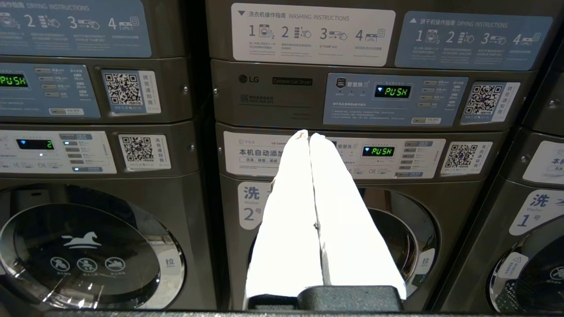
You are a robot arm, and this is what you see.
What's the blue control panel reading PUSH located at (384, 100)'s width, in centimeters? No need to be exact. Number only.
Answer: 10
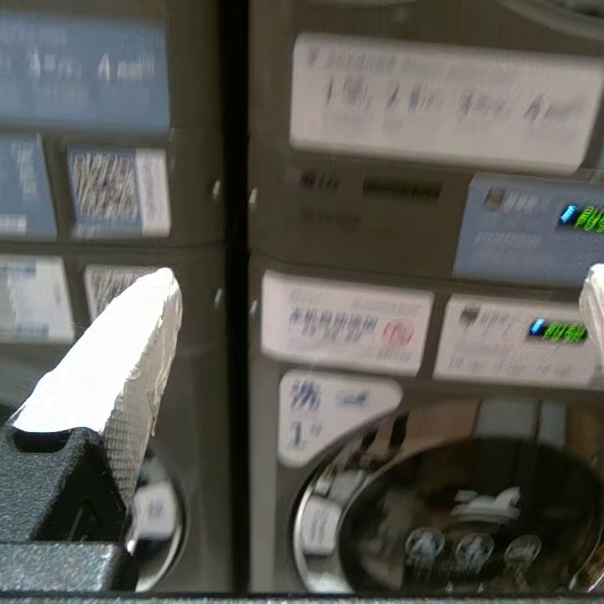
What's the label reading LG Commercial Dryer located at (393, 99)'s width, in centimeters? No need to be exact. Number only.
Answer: 10
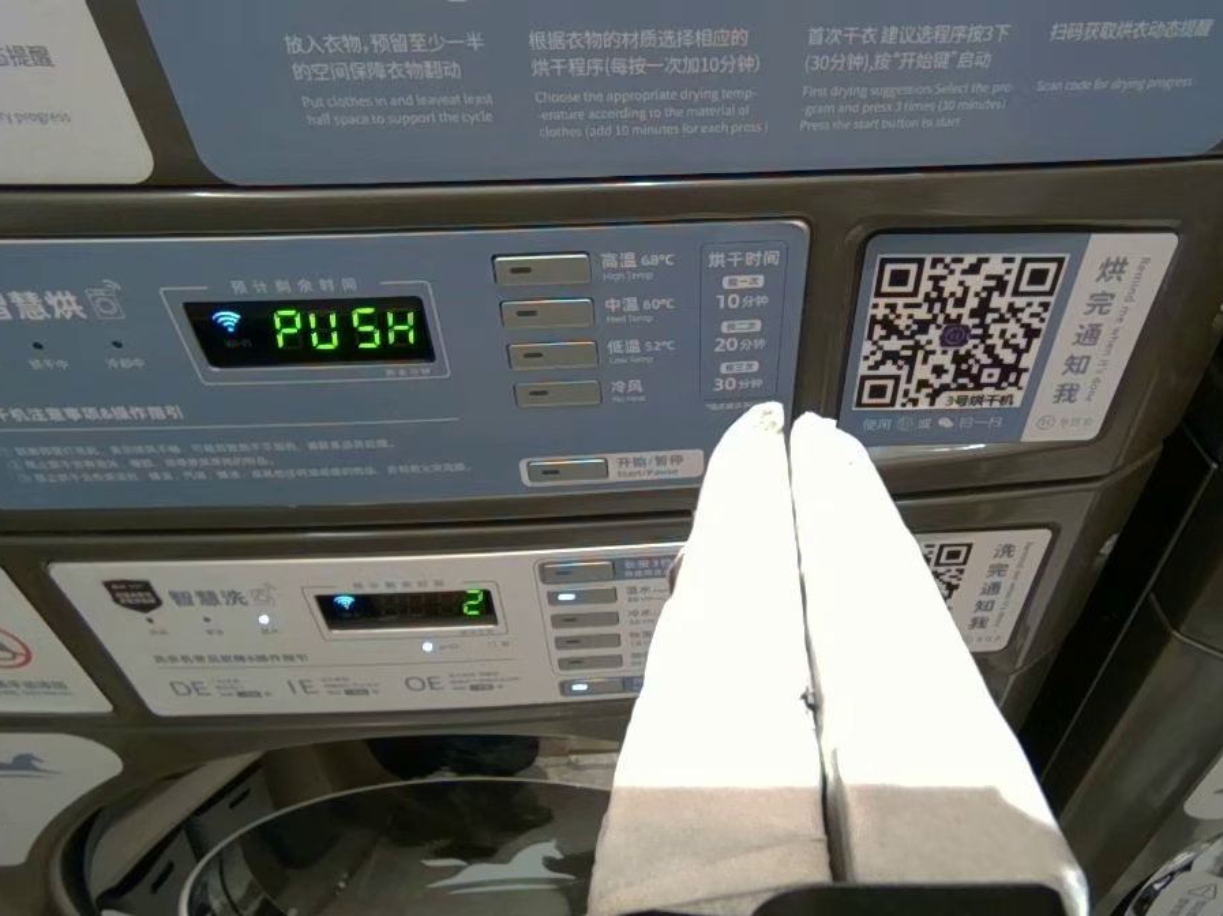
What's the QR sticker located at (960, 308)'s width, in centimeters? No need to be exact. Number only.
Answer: 6
